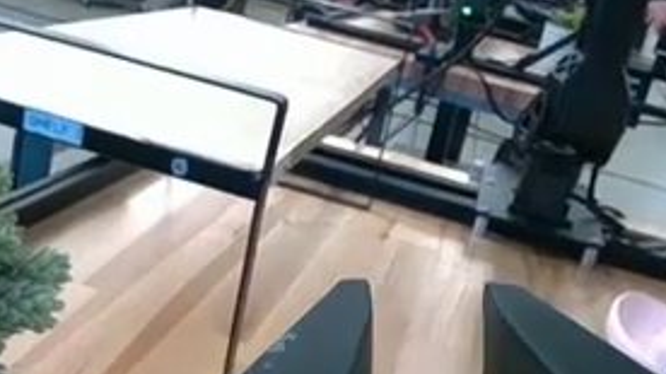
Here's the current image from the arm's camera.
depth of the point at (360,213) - 73.9 cm.
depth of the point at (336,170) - 83.4 cm.
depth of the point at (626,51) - 68.1 cm.
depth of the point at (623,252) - 74.6 cm.
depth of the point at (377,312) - 55.2 cm.
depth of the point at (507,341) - 8.7 cm.
